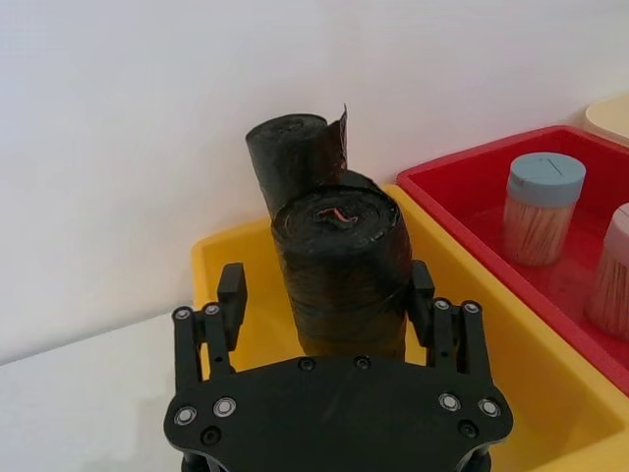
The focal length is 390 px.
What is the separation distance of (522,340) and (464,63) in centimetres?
24.4

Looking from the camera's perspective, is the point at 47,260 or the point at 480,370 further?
the point at 47,260

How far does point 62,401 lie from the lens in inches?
11.11

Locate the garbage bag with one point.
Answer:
(344, 265)

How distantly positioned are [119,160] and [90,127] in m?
0.027

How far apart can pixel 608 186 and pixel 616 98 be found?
0.139 m

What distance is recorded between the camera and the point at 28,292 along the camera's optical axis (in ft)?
0.963

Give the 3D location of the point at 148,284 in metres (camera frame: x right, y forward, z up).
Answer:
(-0.139, 0.326, -0.040)

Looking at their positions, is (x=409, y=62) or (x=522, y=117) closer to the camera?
(x=409, y=62)

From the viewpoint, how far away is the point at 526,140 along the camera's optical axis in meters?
0.378

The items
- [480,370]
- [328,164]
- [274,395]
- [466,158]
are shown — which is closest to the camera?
[274,395]

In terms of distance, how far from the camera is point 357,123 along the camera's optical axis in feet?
1.065

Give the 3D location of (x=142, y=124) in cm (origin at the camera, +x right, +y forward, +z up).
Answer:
(-11.8, 26.4, 7.7)

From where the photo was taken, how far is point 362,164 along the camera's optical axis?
346mm

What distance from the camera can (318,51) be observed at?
0.286m

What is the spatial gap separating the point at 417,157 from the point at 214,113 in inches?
7.51

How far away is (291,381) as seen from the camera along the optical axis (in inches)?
4.41

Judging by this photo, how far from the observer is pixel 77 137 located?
25.2 centimetres
